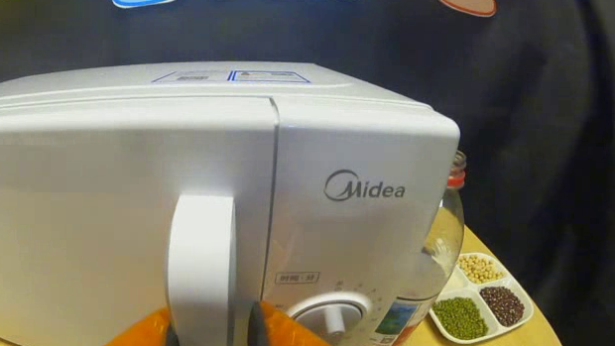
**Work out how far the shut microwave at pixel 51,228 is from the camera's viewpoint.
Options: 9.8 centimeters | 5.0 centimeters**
9.8 centimeters

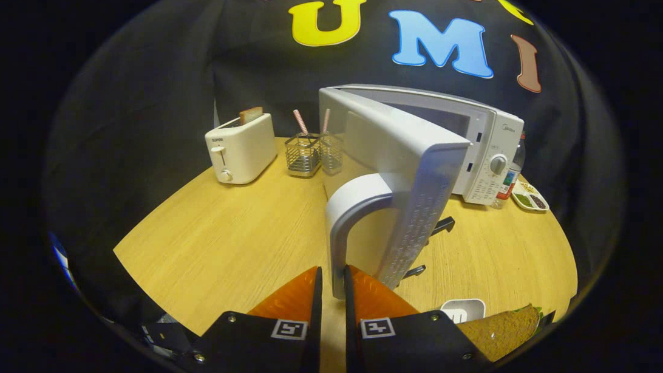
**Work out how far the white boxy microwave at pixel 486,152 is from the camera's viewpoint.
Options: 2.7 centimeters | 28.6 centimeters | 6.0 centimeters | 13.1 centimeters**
28.6 centimeters

